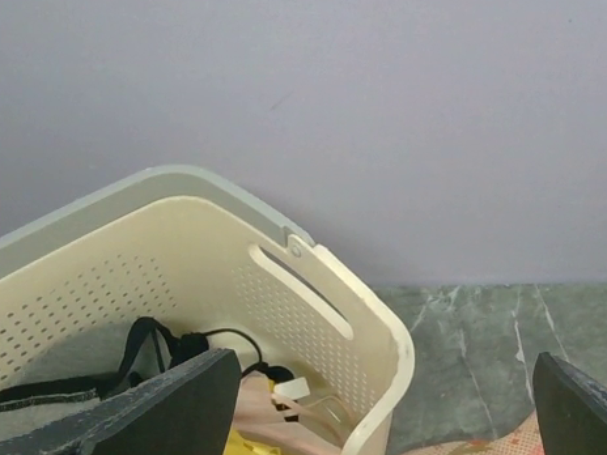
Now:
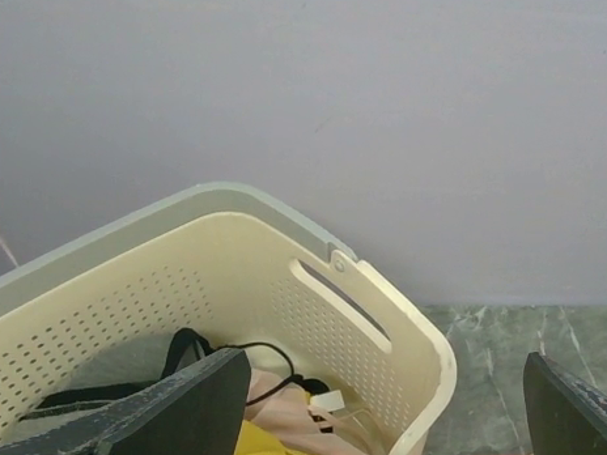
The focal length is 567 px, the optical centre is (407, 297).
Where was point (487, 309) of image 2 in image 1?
[460, 289]
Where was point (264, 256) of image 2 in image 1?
[223, 242]
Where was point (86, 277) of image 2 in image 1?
[33, 268]
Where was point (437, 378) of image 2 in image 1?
[395, 365]
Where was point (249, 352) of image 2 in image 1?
[213, 339]
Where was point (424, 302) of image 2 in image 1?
[395, 283]
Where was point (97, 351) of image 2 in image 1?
[51, 343]
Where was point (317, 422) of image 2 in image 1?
[280, 411]
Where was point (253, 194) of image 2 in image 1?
[206, 177]
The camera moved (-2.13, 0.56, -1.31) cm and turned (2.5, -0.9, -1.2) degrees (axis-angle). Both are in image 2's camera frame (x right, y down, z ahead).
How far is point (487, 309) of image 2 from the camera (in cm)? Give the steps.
Same point in image 1: (460, 289)
Lens distortion: small
With the camera's turn undone = (460, 289) rotated by (-2.5, 0.9, 1.2) degrees = (469, 315)
Shift in x = 469 - 487 = -18 px
Pixels from centre = 469 - 407 = 62 px
Depth = (focal length * move right - pixels from centre * move ahead) / shift = (567 * (-2.13) - 62 * (-1.31)) / (-18) = (-1207.71 - (-81.22)) / (-18) = -1126.49 / (-18) = 62.6 cm
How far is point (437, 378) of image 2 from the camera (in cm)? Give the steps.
Same point in image 1: (395, 365)
Lens distortion: small
With the camera's turn undone = (395, 365) rotated by (-2.5, 0.9, 1.2) degrees = (402, 390)
Shift in x = 402 - 437 = -35 px
Pixels from centre = 402 - 407 = -5 px
Depth = (focal length * move right - pixels from centre * move ahead) / shift = (567 * (-2.13) - (-5) * (-1.31)) / (-35) = (-1207.71 - 6.55) / (-35) = -1214.26 / (-35) = 34.7 cm
